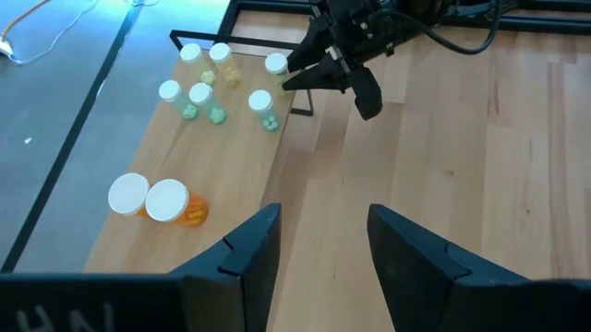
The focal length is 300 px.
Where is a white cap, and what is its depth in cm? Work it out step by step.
Position in the image: (130, 187)
Opposite edges: (121, 213), (134, 173)
Apparent span = sqrt((134 - 121)^2 + (213 - 173)^2) = 42 px
Real span ≈ 4.4 cm
Depth = focal length * real span / apparent span = 300 * 4.4 / 42 = 31.4 cm
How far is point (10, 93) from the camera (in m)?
1.789
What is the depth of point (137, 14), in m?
1.906
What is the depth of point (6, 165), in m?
1.601
